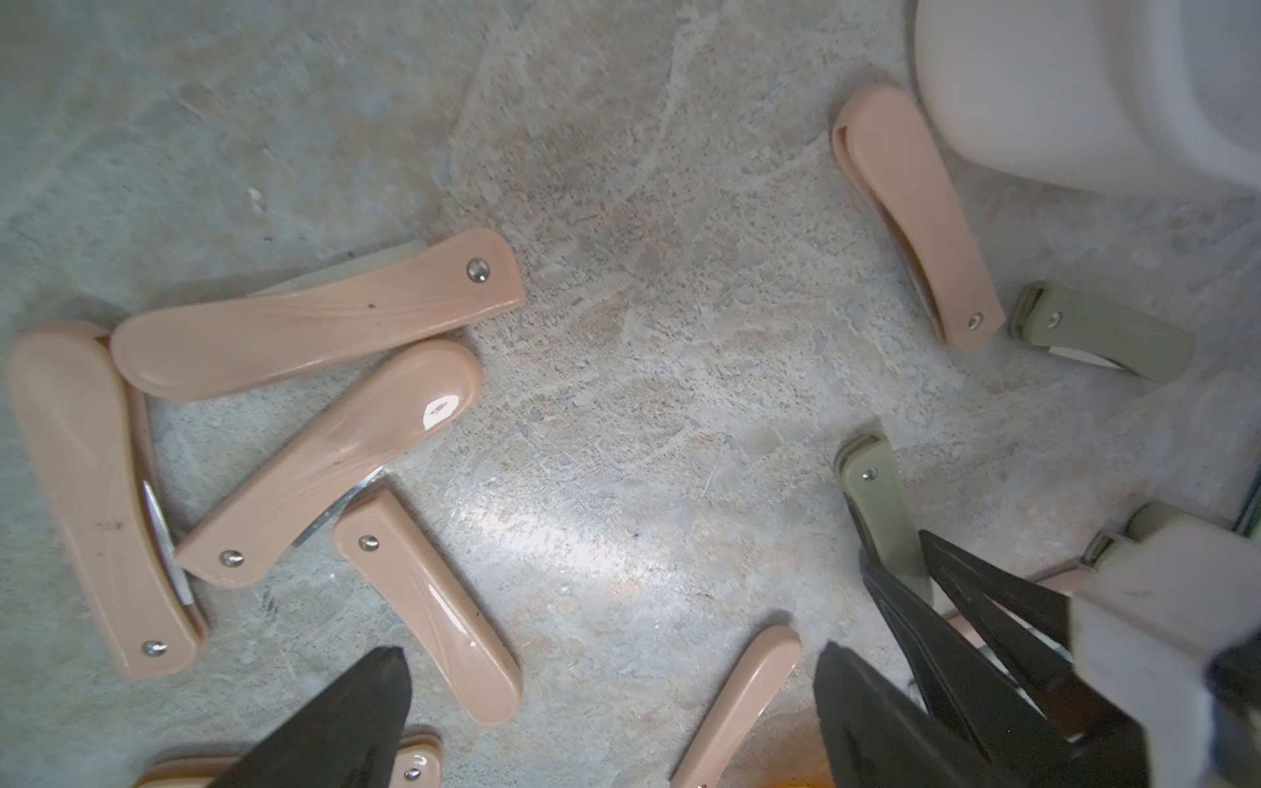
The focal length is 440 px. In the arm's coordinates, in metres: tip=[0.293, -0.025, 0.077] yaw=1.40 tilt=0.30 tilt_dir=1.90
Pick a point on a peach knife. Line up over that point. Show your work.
Peach knife: at (199, 351)
Spot straight below the gripper: (565, 502)
Error right in the image ≈ -0.088 m
Error up in the image ≈ 0.058 m
Image right, in the arm's axes = (cos(yaw), sin(yaw)) = (cos(1.40), sin(1.40)) = (0.170, 0.985)
Image up, in the arm's axes = (-sin(yaw), cos(yaw)) = (-0.985, 0.170)
Move = error right · image right + error up · image up = -0.088 · (0.170, 0.985) + 0.058 · (-0.985, 0.170) = (-0.072, -0.077) m
Target = tip + move = (0.293, -0.025) + (-0.072, -0.077) = (0.221, -0.102) m
Length of the move = √((-0.072)² + (-0.077)²) = 0.105 m
Lined up already (within 0.02 m)? 0.105 ≥ 0.02, so no
